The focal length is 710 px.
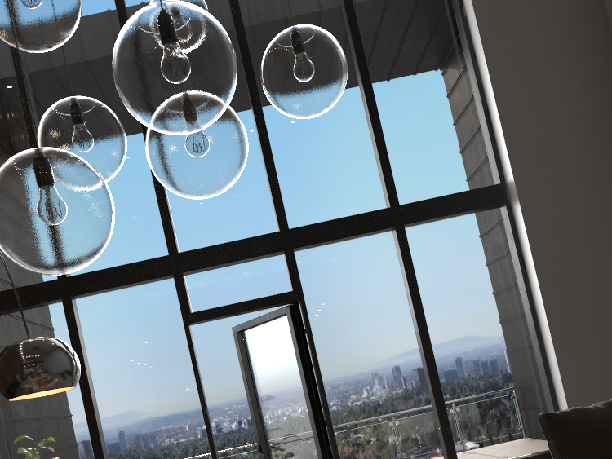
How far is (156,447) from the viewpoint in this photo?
5.15m

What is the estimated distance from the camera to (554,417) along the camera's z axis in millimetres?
3950

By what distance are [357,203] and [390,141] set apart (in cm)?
55

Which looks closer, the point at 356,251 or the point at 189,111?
the point at 189,111

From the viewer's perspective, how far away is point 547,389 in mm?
5352

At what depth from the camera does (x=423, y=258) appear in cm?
561

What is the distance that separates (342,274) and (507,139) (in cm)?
154

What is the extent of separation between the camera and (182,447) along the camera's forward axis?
16.9ft

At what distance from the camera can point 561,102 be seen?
566 centimetres

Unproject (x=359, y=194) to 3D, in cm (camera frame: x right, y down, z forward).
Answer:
(41, -26, 570)

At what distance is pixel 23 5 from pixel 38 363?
1325mm

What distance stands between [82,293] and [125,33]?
13.9ft

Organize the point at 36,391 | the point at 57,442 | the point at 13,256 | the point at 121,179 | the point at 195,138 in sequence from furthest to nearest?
1. the point at 121,179
2. the point at 57,442
3. the point at 36,391
4. the point at 195,138
5. the point at 13,256

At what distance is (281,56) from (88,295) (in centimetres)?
387

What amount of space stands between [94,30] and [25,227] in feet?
16.4

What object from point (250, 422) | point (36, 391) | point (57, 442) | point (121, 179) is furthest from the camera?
point (250, 422)

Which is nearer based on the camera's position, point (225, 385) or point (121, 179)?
point (121, 179)

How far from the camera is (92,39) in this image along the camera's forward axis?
587 centimetres

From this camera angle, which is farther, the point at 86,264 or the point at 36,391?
the point at 36,391

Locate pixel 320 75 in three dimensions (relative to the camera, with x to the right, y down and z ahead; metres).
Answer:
(0.03, -0.39, 1.97)

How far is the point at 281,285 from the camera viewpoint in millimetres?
5496

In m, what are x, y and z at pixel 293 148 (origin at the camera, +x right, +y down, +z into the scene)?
(-0.10, -0.61, 5.75)

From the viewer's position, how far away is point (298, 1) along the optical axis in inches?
238
